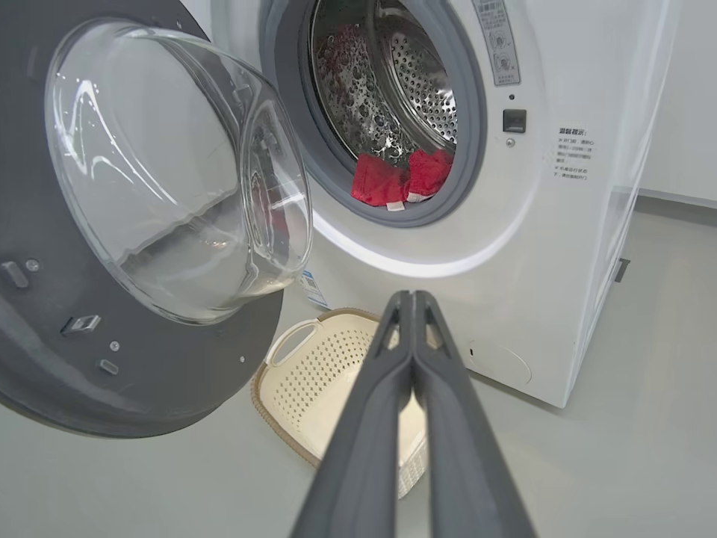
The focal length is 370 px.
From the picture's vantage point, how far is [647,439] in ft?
1.50

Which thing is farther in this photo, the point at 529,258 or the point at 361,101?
the point at 361,101

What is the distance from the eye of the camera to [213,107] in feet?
1.17

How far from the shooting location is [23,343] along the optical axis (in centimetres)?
20.5

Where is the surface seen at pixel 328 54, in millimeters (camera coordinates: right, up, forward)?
(-43, 324, 580)

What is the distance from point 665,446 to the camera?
445 millimetres

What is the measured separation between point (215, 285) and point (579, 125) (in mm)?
346

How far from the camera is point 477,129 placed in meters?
0.37

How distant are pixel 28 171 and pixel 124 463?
0.64 m

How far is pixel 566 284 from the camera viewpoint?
15.11 inches

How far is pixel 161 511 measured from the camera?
22.61 inches

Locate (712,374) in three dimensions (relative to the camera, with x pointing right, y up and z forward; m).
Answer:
(0.564, -0.167, 0.501)

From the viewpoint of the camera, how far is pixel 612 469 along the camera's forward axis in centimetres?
44.2

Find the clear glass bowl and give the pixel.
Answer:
(175,172)

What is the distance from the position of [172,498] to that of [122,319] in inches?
19.05

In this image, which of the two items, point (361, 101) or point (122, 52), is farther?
point (361, 101)

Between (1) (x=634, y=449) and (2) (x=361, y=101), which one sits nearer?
(1) (x=634, y=449)

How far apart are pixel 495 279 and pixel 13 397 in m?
0.44
